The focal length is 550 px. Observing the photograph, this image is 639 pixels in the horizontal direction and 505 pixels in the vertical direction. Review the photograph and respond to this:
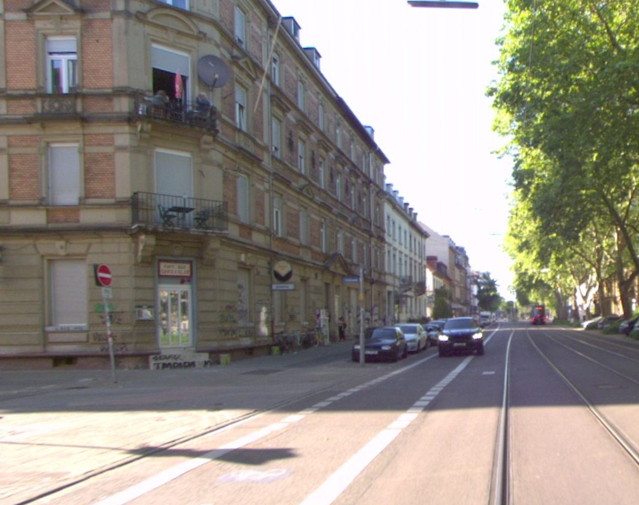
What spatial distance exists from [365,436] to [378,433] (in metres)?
0.26

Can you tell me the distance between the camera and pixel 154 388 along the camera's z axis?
16.1 meters

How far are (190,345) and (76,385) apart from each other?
4.51 metres

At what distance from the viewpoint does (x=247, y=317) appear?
24.7 metres

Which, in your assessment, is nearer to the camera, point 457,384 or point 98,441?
point 98,441

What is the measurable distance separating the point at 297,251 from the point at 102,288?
13306mm

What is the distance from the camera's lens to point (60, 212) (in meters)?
22.0

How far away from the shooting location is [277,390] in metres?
14.3

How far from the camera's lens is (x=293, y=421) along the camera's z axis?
9.80m

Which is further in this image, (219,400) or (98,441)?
(219,400)

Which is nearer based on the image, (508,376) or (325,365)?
(508,376)

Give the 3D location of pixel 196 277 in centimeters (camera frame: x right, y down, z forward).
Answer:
(-395, 100, 2187)

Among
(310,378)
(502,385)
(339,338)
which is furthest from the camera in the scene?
(339,338)

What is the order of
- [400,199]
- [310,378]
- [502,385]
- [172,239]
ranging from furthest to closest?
[400,199], [172,239], [310,378], [502,385]

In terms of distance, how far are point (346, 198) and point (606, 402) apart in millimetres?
30009

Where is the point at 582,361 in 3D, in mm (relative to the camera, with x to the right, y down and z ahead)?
(9001, 3696, 17256)

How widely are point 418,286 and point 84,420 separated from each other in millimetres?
55061

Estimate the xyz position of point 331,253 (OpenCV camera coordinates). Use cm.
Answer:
(99, 8, 3432)

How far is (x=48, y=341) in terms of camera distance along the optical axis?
21.8 m

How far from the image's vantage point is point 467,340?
22.5m

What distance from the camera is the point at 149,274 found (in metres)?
21.2

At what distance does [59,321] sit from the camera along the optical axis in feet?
72.0

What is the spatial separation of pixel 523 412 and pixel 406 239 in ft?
163
